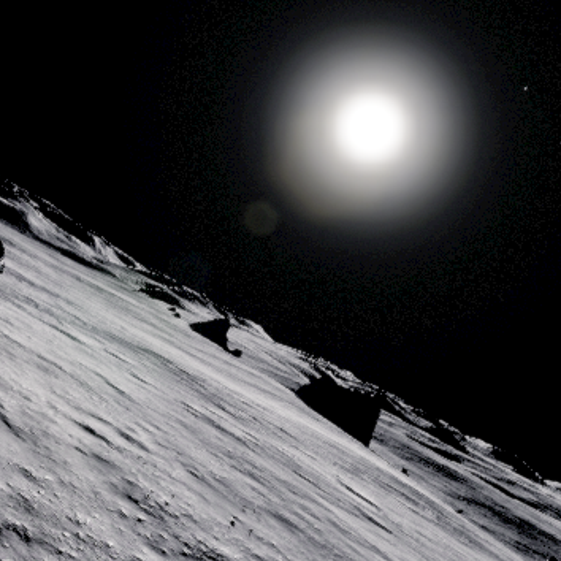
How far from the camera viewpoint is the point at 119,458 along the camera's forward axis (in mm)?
8218

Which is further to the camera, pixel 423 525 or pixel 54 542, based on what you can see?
pixel 423 525

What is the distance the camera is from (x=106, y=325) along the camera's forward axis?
31714mm

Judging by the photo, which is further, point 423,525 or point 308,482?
point 423,525

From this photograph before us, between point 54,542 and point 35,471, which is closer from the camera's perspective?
point 54,542

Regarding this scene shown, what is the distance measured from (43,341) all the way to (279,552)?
9.13 meters

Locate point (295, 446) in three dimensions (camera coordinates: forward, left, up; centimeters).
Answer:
(2104, -46, -661)

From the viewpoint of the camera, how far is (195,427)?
45.5 feet

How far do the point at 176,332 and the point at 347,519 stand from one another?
6167 centimetres

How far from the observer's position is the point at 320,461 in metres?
20.7

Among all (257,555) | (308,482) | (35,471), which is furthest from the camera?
(308,482)

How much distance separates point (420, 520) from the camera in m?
21.3

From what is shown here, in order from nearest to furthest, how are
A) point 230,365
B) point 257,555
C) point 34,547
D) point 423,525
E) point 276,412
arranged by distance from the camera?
point 34,547 < point 257,555 < point 423,525 < point 276,412 < point 230,365

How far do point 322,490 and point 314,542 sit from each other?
5536 millimetres

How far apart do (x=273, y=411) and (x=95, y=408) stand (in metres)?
21.7

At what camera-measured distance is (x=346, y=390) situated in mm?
77946

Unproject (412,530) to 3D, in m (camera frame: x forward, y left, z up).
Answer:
(18.05, -4.25, -8.24)

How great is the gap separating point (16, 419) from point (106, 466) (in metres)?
1.52

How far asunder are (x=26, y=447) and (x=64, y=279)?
58.8m

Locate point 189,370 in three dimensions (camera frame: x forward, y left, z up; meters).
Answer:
(29.11, 5.37, -5.13)

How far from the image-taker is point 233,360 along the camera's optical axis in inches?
2905

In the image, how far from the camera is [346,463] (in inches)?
981

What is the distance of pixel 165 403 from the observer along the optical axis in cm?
1471
